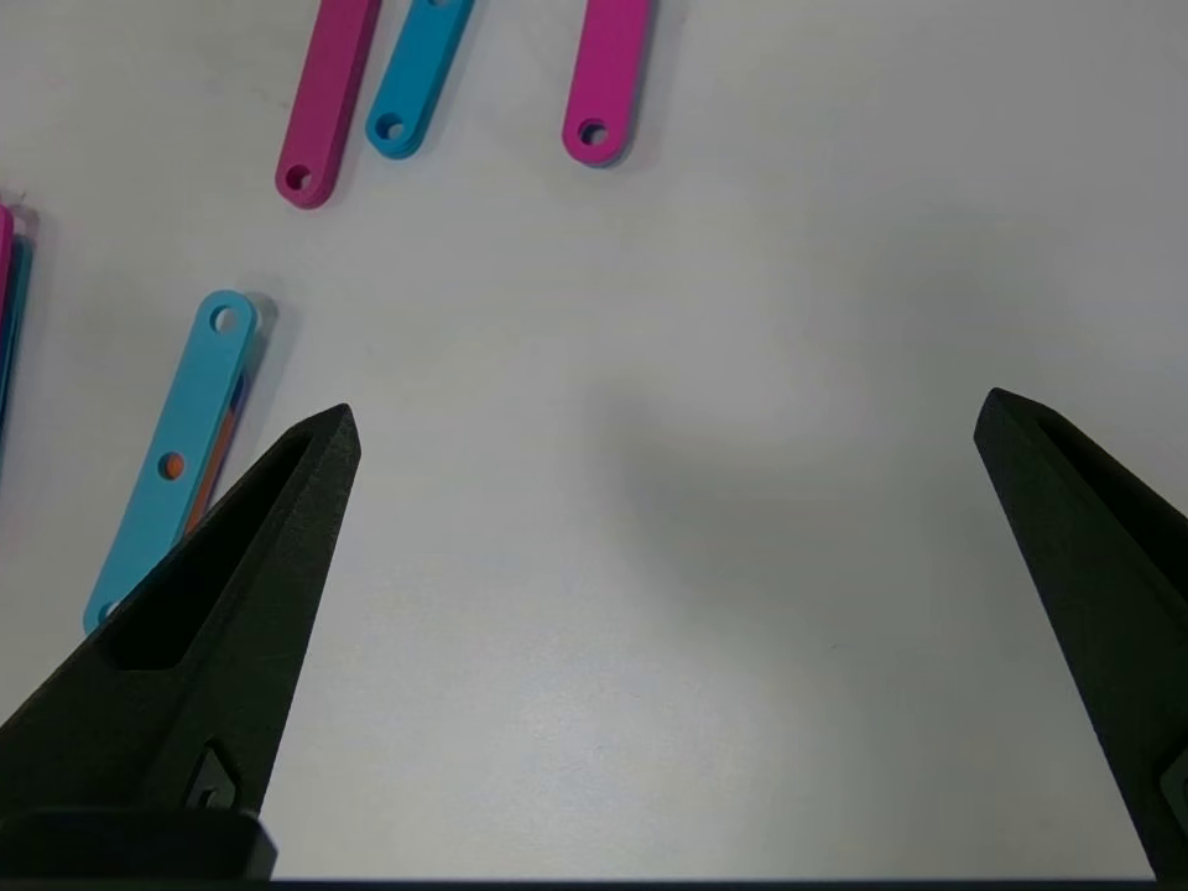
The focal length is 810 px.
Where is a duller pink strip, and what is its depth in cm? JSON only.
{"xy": [614, 41], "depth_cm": 25.4}
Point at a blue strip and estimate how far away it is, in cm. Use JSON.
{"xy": [207, 381], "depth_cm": 25.8}
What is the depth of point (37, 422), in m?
0.278
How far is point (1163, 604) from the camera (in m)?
0.080
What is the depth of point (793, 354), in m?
0.244
